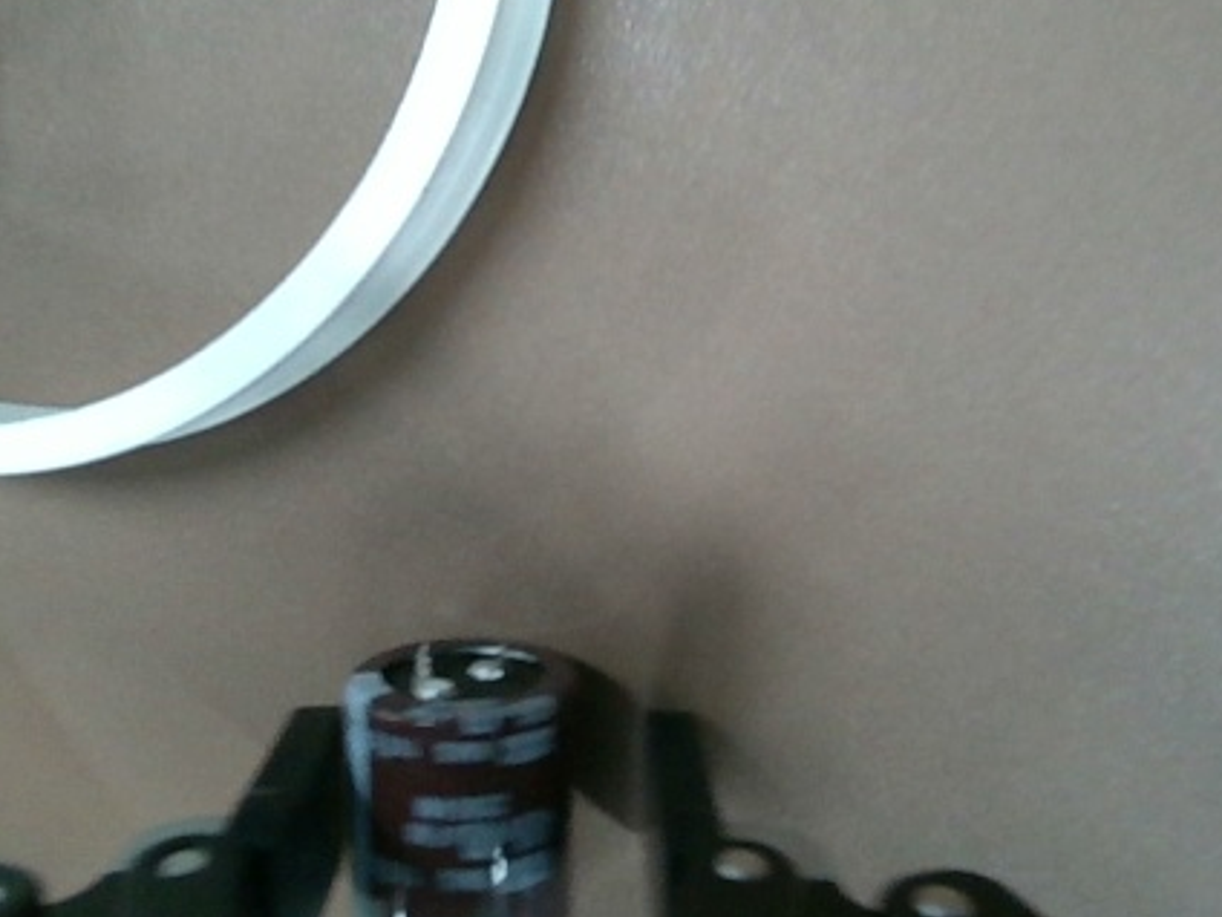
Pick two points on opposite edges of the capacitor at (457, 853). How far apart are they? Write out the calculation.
Real size ≈ 2.7 cm
Edge pixels: (355, 853), (566, 853)
Apparent size = 566 - 355 = 211 px
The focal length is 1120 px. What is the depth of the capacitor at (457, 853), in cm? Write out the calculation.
Distance = focal length * real size / apparent size = 1120 * 2.7 / 211 = 14.3 cm
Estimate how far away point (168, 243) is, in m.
0.165
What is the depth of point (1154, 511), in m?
0.139
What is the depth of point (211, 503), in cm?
16.8
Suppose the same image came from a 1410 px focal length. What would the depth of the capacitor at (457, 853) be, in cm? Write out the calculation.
Distance = focal length * real size / apparent size = 1410 * 2.7 / 211 = 18.0 cm
